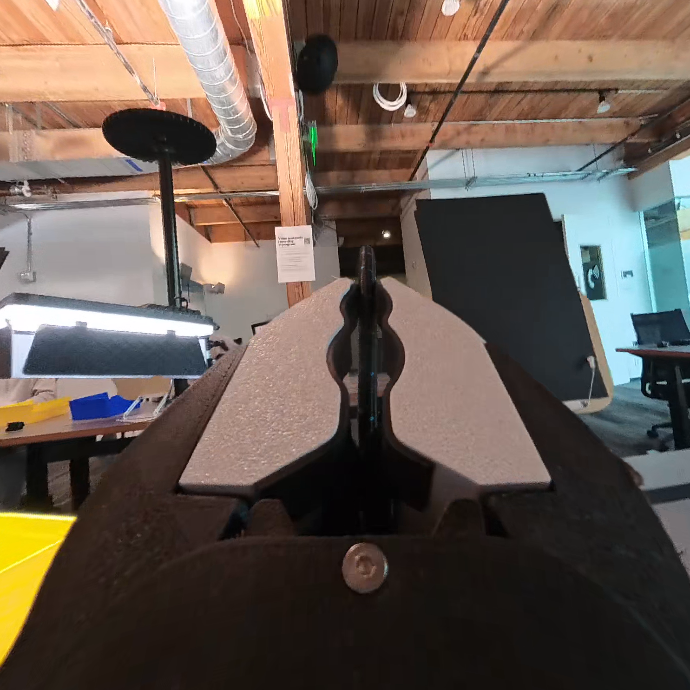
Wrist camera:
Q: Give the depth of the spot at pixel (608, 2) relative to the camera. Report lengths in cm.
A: approx. 258.7 cm
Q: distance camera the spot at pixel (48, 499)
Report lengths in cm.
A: approx. 216.9 cm
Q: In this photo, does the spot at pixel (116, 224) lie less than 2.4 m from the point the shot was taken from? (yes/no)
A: no
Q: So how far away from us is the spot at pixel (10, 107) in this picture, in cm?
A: approx. 307.7 cm
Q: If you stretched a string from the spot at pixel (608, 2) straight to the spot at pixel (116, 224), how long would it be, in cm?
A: approx. 546.4 cm
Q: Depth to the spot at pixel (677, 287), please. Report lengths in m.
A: approx. 4.658 m
